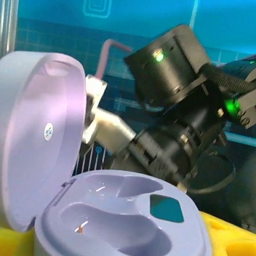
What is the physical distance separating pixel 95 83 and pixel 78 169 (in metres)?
0.596

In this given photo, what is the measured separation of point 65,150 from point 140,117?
2.141 feet

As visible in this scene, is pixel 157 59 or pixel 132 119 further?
pixel 132 119

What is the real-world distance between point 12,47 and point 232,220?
755mm

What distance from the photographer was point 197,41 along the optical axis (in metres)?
0.268

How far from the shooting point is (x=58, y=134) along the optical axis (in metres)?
0.087

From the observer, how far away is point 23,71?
51mm

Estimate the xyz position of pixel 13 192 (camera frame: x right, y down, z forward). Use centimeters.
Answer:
(-2.4, 1.3, 5.8)

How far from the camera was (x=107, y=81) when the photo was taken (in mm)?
747

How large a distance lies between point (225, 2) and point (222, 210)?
499 mm

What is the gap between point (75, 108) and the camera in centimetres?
9.3

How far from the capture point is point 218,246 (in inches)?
2.63

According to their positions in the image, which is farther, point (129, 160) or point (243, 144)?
point (243, 144)

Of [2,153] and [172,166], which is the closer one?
[2,153]

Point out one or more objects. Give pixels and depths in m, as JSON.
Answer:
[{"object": "charging case", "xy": [127, 243], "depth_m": 0.063}]

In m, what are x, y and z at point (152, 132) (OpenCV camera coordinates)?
(0.022, 0.004, 0.265)

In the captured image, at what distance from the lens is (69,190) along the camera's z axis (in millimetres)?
72

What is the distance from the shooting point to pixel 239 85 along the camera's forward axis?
259 millimetres
